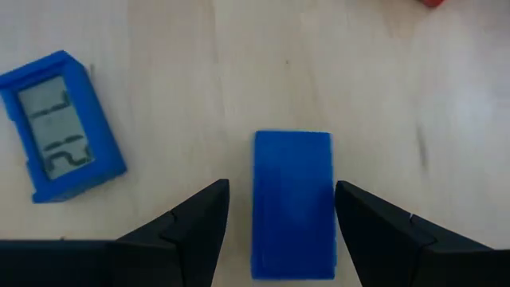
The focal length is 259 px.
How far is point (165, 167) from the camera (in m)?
0.123
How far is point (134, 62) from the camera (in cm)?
13.3
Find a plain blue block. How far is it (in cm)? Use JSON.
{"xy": [293, 202], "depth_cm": 10.5}
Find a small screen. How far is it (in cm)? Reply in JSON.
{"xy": [61, 124], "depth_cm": 11.5}
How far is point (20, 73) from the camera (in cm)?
11.5
